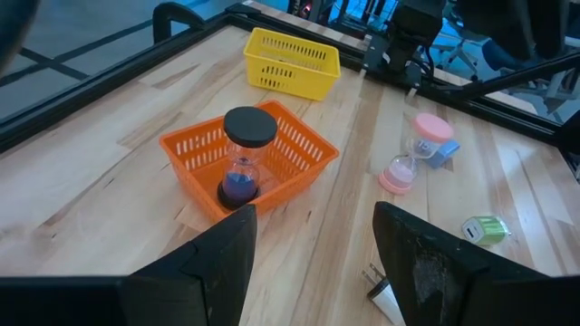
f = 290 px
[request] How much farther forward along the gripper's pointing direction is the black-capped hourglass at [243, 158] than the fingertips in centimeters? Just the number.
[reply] 15.4
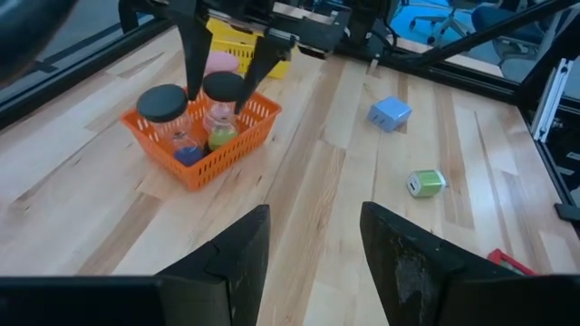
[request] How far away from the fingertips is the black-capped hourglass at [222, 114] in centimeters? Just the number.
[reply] 25.0
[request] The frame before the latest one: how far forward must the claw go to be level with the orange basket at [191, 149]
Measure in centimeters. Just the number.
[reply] 19.7
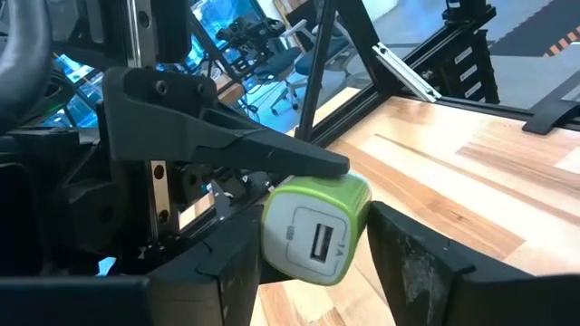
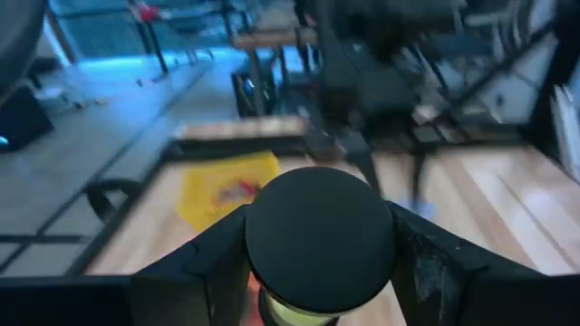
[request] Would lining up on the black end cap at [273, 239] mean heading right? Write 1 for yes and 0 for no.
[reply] 0
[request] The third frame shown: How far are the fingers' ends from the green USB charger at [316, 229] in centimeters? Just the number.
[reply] 2.3
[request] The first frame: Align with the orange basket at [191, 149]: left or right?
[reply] left
